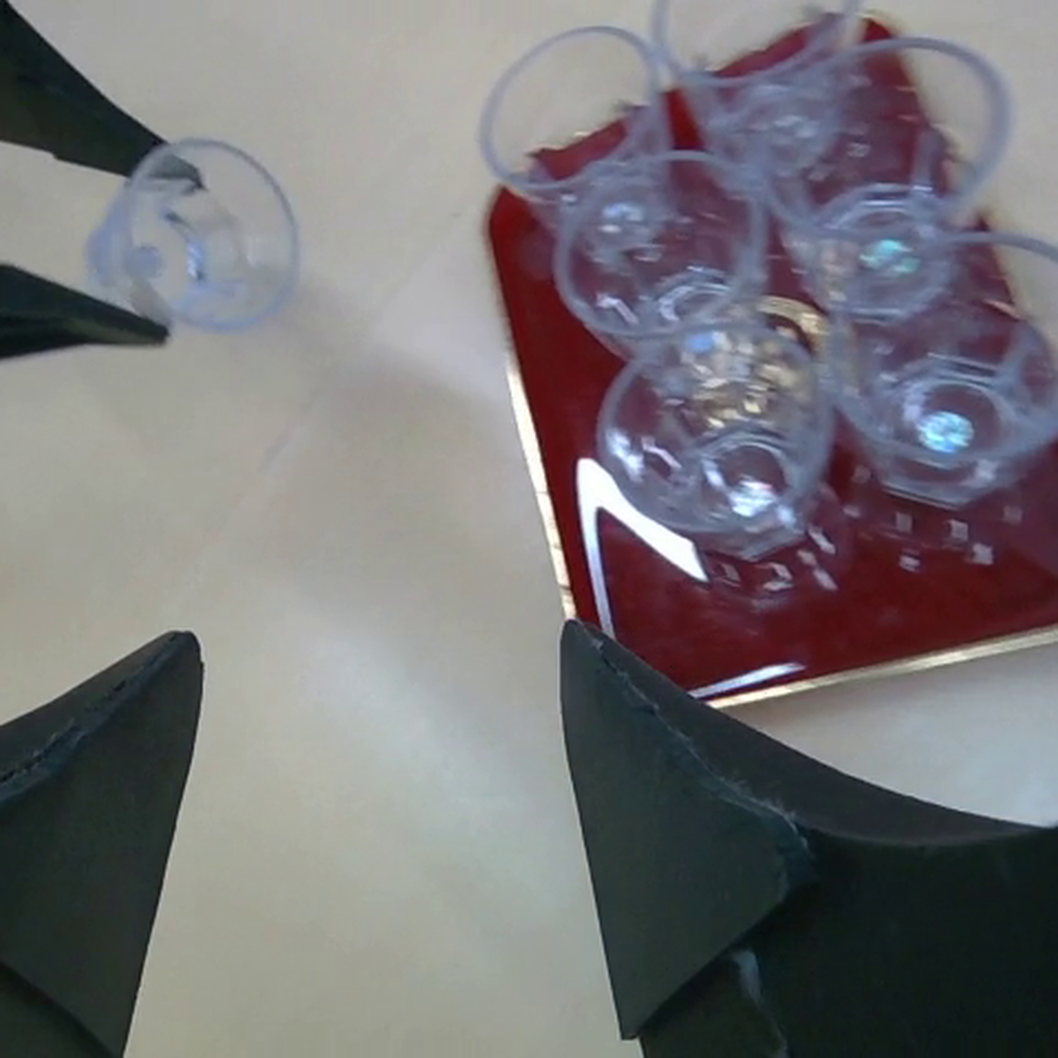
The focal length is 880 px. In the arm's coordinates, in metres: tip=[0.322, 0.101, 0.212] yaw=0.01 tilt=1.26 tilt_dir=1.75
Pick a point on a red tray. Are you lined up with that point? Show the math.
Red tray: pixel (1006, 574)
Where the gripper would land if lowered straight down: (639, 747)
Offset right in the image ≈ 0.117 m
Offset up in the image ≈ 0.044 m
Image right, in the arm's axes = (cos(yaw), sin(yaw)) = (cos(0.01), sin(0.01)) = (1.000, 0.010)
Image up, in the arm's axes = (-sin(yaw), cos(yaw)) = (-0.010, 1.000)
Move = offset right × image right + offset up × image up = 0.117 × (1.000, 0.010) + 0.044 × (-0.010, 1.000) = (0.117, 0.045) m
Goal = tip + move = (0.322, 0.101) + (0.117, 0.045) = (0.439, 0.146) m
Length of the move = √(0.117² + 0.045²) = 0.125 m
Lined up (within 0.02 m)? 0.125 ≥ 0.02, so no
